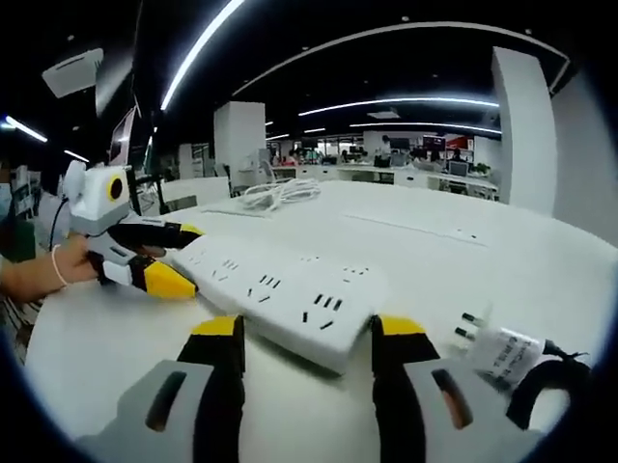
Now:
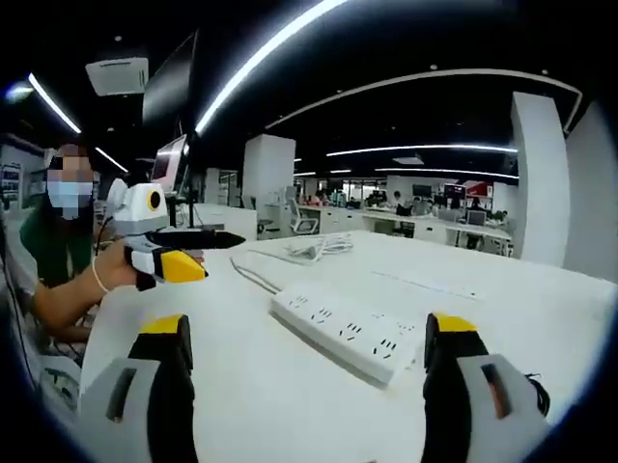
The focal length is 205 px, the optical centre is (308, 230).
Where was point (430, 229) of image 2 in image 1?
[410, 178]
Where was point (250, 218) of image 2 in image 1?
[221, 185]
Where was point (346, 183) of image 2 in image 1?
[321, 142]
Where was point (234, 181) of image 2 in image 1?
[206, 153]
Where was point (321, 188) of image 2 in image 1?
[295, 148]
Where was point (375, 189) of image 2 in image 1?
[351, 145]
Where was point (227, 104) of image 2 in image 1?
[189, 76]
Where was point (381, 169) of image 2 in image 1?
[357, 125]
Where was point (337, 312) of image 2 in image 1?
[266, 263]
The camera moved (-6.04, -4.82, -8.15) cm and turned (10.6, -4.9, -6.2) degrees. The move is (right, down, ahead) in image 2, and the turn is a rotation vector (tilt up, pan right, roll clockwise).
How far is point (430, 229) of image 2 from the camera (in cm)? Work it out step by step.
In image 1: (410, 178)
Lens distortion: too large to triangulate
Depth ≈ 206.0 cm
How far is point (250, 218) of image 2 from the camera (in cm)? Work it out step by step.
In image 1: (221, 185)
Lens distortion: too large to triangulate
Depth ≈ 220.1 cm
